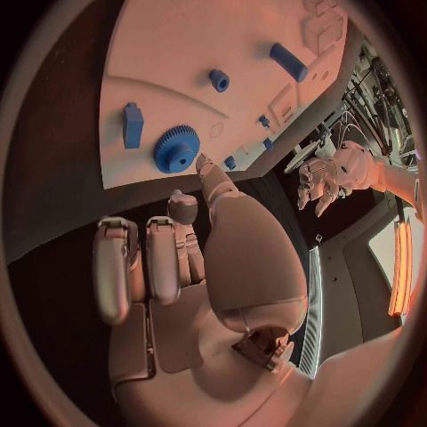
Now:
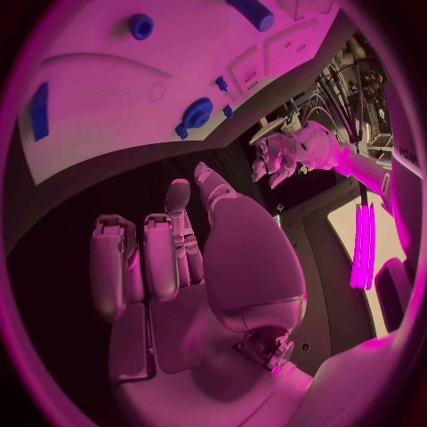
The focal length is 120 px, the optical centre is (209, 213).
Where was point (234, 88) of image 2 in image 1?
[274, 123]
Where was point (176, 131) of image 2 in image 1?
[225, 162]
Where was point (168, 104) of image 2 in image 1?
[222, 140]
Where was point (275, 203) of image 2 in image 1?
[313, 233]
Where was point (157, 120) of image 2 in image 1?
[213, 153]
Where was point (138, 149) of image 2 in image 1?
[193, 177]
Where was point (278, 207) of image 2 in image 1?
[317, 238]
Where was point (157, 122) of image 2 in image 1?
[212, 154]
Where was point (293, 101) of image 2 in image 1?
[324, 124]
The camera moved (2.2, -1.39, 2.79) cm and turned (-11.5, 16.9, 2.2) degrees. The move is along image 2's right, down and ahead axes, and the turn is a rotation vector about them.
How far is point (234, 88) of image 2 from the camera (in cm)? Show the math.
Match in image 1: (274, 123)
Lens distortion: too large to triangulate
Depth by eye ≈ 18.1 cm
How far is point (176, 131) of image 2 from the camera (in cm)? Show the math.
Match in image 1: (225, 162)
Lens distortion: too large to triangulate
Depth by eye ≈ 20.3 cm
